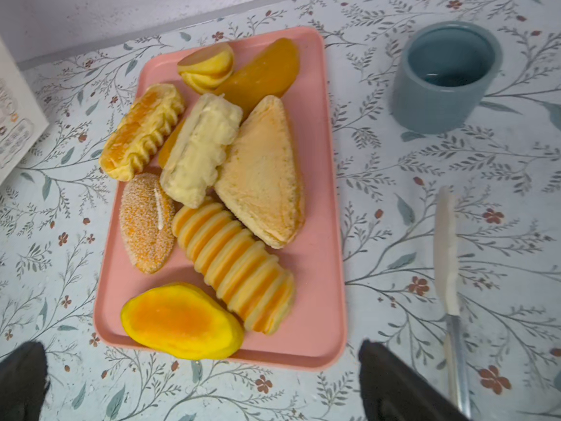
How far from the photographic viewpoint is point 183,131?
0.33 meters

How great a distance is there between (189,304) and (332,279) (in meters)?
0.14

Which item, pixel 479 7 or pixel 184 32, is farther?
pixel 184 32

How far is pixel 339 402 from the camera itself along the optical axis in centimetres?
31.5

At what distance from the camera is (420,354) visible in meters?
0.32

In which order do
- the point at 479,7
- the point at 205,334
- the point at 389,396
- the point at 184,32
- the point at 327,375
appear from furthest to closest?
the point at 184,32, the point at 479,7, the point at 327,375, the point at 205,334, the point at 389,396

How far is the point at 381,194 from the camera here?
367mm

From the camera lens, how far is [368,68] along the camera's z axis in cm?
41.8

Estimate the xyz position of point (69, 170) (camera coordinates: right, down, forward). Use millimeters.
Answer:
(-312, -54, 425)

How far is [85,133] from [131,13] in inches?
8.87

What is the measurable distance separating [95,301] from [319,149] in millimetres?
304

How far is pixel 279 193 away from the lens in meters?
0.33

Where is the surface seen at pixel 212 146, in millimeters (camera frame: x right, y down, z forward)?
(-66, -58, 304)

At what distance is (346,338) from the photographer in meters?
0.33

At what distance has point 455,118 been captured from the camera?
35.4 cm

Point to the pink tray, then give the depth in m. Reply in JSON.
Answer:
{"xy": [321, 295], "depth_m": 0.339}

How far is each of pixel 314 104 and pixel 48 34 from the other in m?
0.52

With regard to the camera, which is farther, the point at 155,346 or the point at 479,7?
the point at 479,7
